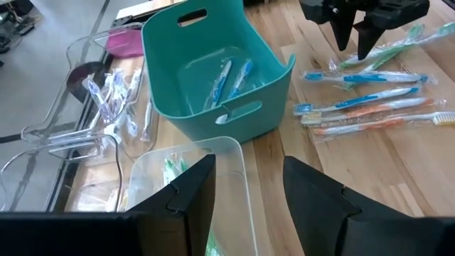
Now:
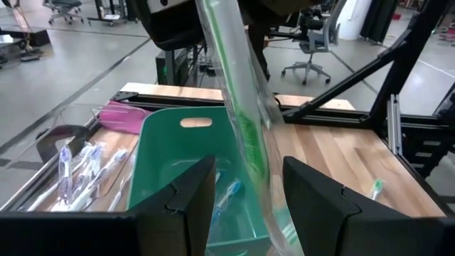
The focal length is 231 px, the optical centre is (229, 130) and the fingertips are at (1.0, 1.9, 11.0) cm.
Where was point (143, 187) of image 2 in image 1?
[166, 94]
